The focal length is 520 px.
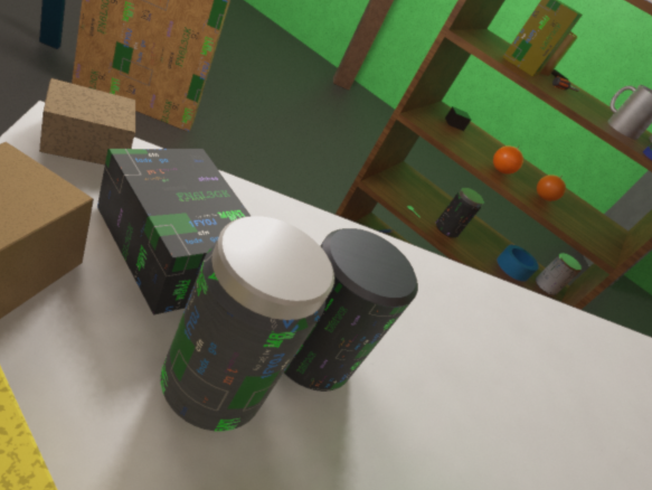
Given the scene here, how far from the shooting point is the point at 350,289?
327 millimetres

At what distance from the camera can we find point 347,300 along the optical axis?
13.05 inches

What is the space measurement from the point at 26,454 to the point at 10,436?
12 millimetres

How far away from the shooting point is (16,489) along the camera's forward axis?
22.6 cm

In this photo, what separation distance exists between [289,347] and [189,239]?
0.127 metres

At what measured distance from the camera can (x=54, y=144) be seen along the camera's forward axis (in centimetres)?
45.2

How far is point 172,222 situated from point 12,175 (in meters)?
0.107

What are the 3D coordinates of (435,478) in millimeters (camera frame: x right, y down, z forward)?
(81, 174, 381)

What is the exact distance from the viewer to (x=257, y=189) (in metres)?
0.560

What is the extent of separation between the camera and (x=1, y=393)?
0.254 m

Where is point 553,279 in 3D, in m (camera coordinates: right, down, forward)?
(0.662, 0.102, 1.551)

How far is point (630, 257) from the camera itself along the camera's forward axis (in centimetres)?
127.1

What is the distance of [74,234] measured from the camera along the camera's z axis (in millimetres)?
349

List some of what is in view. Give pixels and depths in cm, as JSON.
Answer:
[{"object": "jar", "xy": [244, 321], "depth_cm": 26.1}, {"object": "can", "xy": [353, 308], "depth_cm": 33.3}]
